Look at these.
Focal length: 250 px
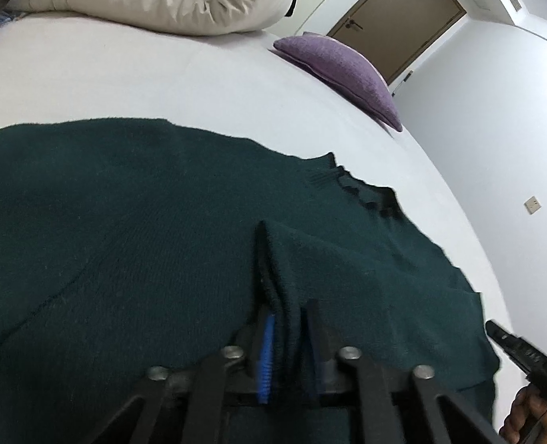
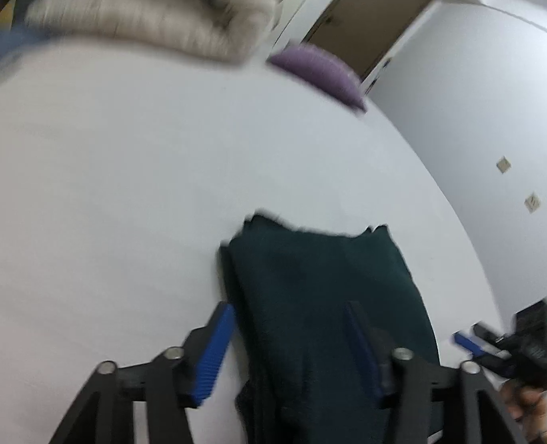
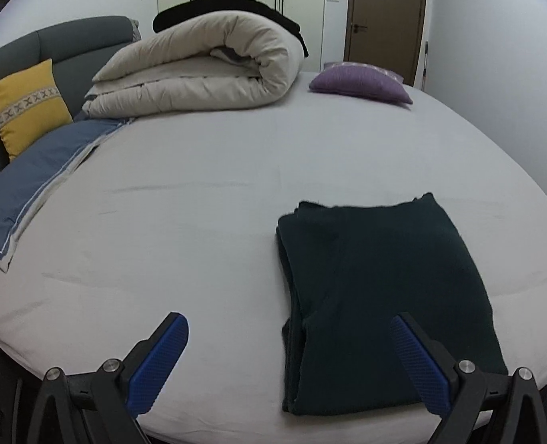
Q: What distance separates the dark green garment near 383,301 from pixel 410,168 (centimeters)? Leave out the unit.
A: 36.2
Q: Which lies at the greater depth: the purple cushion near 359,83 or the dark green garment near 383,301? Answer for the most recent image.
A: purple cushion
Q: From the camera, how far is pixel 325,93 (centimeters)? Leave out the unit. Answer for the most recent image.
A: 87.7
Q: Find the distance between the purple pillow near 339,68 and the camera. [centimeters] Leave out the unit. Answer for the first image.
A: 53.7
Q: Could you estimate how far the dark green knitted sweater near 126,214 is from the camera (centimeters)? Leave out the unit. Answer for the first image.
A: 10.6
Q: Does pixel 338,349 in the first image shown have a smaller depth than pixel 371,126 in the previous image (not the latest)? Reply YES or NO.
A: YES.
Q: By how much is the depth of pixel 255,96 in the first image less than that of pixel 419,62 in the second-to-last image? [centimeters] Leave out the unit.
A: 144.1
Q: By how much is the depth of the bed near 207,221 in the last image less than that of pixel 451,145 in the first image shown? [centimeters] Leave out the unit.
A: 103.7
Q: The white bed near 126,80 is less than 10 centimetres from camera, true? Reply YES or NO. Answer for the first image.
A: NO.
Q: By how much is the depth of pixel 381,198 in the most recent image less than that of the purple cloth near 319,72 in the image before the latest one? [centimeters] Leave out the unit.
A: 40.3
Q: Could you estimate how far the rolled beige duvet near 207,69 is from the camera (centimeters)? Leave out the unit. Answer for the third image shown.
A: 70.3
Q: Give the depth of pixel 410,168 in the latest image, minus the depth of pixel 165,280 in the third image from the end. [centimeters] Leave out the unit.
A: 34.6
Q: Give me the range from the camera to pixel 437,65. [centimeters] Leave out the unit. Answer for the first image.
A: 160.3
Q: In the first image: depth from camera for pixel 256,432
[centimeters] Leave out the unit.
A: 7.4
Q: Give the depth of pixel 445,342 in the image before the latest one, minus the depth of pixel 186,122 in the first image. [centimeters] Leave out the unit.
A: 11.8
